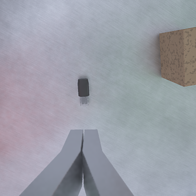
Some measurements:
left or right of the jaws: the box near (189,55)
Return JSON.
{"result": "right"}
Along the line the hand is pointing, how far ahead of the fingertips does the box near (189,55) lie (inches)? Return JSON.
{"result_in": 3.3}
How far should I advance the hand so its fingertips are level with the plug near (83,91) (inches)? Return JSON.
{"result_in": 5.2}
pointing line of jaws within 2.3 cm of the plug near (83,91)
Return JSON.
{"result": true}
